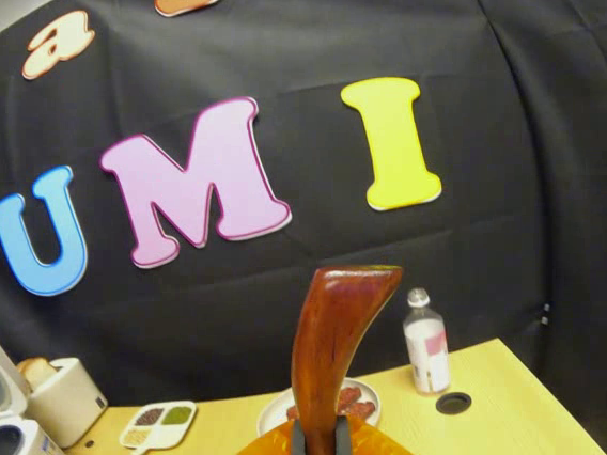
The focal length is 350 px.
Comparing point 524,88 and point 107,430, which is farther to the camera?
point 524,88

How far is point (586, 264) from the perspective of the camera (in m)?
0.560

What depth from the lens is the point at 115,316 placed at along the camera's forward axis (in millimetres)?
696

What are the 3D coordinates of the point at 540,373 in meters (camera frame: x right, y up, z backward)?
(0.636, -0.423, -0.674)

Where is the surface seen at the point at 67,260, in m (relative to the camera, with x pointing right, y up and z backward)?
(-0.571, -0.070, -0.682)

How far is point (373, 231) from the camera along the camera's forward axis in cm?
66.4

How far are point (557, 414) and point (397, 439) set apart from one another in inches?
8.93

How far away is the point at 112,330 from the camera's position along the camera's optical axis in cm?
69.9

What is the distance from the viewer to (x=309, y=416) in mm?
104

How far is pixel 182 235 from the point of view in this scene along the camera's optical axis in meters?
0.677

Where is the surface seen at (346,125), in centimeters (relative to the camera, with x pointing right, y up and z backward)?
(8.3, 23.2, -65.0)

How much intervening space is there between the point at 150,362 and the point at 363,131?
0.763 metres

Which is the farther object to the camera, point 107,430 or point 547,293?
point 547,293

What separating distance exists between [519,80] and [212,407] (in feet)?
3.527

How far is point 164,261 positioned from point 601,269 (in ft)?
3.111

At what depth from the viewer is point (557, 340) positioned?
0.632m

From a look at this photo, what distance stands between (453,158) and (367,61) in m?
0.296

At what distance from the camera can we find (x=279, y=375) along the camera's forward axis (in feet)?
2.286

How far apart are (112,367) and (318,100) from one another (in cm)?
86.5

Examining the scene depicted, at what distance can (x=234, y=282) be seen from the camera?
2.232 feet
